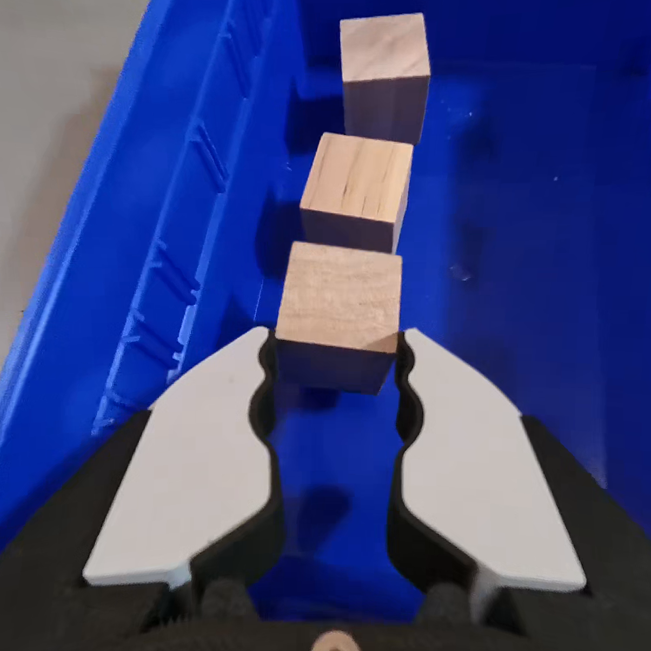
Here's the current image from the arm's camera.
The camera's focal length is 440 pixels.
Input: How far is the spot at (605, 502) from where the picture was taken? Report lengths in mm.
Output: Roughly 71 mm.
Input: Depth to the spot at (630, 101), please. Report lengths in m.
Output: Roughly 0.23 m.
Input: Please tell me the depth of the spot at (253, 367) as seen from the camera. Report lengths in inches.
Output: Roughly 4 in.
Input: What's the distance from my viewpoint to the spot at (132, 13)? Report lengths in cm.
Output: Roughly 30 cm.
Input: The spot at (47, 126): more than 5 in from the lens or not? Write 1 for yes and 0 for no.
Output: 1
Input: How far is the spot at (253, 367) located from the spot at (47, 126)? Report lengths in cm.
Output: Roughly 25 cm.
